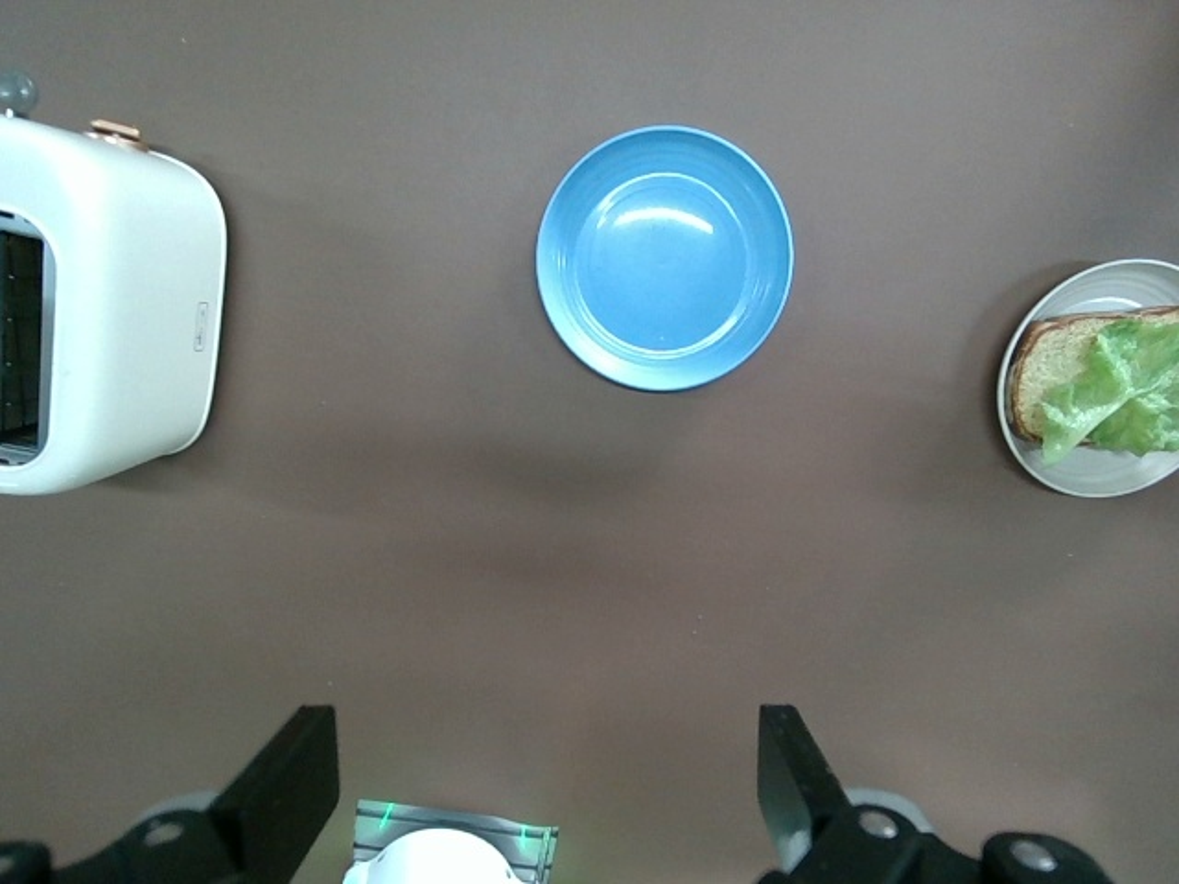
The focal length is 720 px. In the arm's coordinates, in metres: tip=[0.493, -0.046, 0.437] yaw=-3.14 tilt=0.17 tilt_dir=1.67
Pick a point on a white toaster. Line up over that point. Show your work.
White toaster: at (113, 229)
Where the gripper would land: (574, 385)
Error right in the picture: about -0.270 m
Error up in the picture: about 0.125 m
Picture right, in the arm's axes = (cos(yaw), sin(yaw)) = (cos(-3.14), sin(-3.14)) = (-1.000, -0.002)
Picture up, in the arm's axes = (-sin(yaw), cos(yaw)) = (0.002, -1.000)
Move = error right * picture right + error up * picture up = -0.270 * (-1.000, -0.002) + 0.125 * (0.002, -1.000) = (0.270, -0.124) m
Target = tip + move = (0.493, -0.046) + (0.270, -0.124) = (0.763, -0.170) m
Distance to move = sqrt(0.270^2 + (-0.124)^2) = 0.297 m
Already lined up (within 0.02 m)? 0.297 >= 0.02, so no
